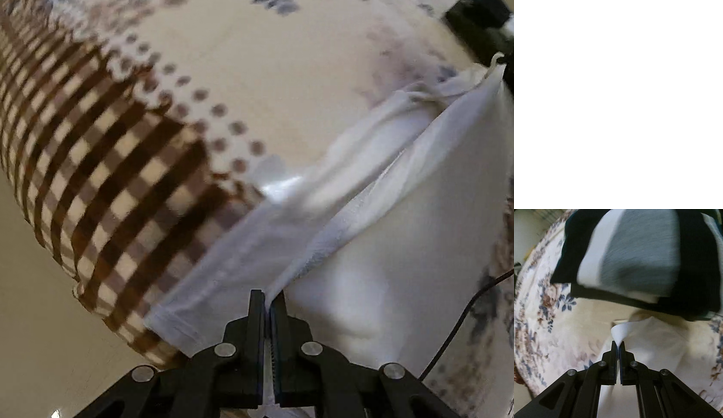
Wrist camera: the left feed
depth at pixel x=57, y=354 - 61 centimetres.
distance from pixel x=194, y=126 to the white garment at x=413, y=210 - 20 centimetres.
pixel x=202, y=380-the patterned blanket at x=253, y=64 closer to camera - Pixel x=202, y=380.
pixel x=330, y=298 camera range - 18 centimetres.
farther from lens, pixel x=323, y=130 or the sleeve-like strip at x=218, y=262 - Pixel x=323, y=130.
